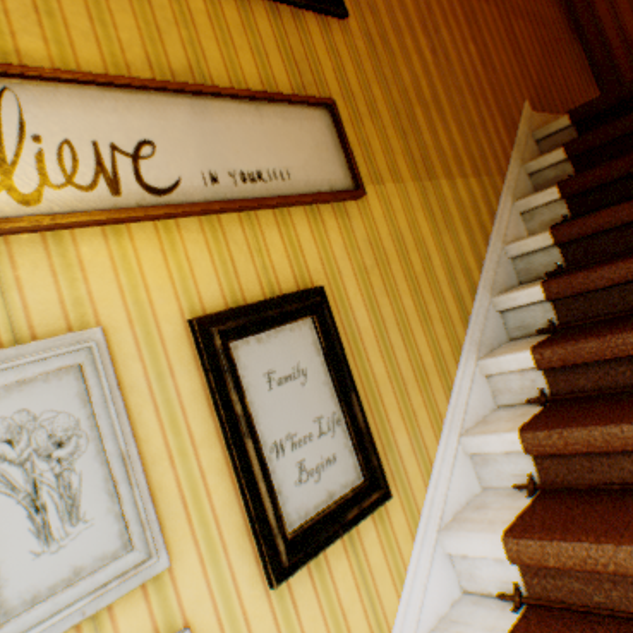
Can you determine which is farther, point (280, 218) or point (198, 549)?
point (280, 218)

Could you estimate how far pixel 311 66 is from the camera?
7.33 ft

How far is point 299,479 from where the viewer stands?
1.67 meters

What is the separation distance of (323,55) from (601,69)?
4267mm

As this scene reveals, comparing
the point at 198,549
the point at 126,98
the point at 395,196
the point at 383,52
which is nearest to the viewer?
the point at 198,549

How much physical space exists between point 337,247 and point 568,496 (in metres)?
1.19

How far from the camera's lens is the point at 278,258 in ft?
6.04

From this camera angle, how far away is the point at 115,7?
159 centimetres

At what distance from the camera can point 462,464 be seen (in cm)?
230

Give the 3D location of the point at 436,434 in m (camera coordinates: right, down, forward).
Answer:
(0.46, 0.46, 2.24)

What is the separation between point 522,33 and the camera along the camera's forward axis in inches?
169

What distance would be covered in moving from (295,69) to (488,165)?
1517mm

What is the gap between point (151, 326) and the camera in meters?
1.44

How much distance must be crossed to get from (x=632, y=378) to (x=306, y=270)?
1320 mm

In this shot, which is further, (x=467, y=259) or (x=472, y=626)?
(x=467, y=259)

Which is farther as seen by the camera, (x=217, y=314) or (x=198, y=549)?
(x=217, y=314)

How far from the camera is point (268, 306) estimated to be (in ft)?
5.64

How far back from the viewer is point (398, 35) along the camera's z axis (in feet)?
9.35

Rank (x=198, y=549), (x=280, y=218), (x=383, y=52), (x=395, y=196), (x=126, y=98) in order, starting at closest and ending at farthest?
(x=198, y=549) < (x=126, y=98) < (x=280, y=218) < (x=395, y=196) < (x=383, y=52)

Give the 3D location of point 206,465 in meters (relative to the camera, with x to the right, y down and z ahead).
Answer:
(-0.30, 0.39, 1.47)

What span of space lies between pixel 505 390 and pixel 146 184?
6.01 ft

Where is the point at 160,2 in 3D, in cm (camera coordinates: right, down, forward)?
(-52, -104, 172)

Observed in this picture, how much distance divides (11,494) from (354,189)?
160 cm
